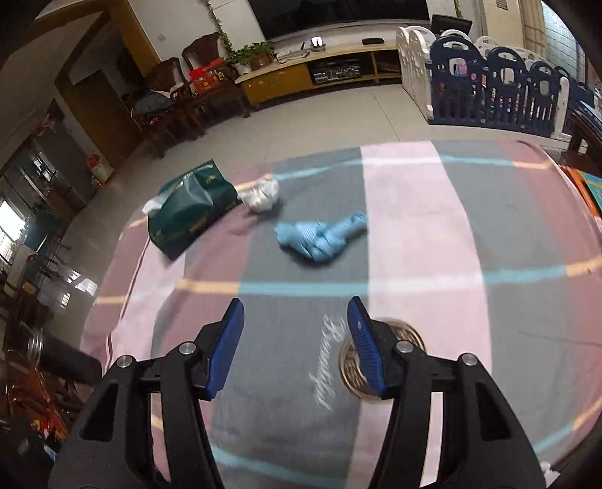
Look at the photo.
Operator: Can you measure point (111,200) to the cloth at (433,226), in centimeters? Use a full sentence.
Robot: The cloth at (433,226) lies at a distance from point (111,200) of about 339.4 cm.
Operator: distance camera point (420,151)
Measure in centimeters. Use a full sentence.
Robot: Relative to the camera, point (420,151) sits at a depth of 32.3 cm.
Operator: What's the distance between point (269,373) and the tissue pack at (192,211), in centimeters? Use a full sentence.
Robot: The vector from point (269,373) to the tissue pack at (192,211) has a length of 25.0 cm.
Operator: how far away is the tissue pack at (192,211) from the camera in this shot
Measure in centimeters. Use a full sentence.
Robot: The distance between the lens and the tissue pack at (192,211) is 32.2 cm.
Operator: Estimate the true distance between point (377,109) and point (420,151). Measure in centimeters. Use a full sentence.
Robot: Between point (377,109) and point (420,151), the distance is 140.2 cm.
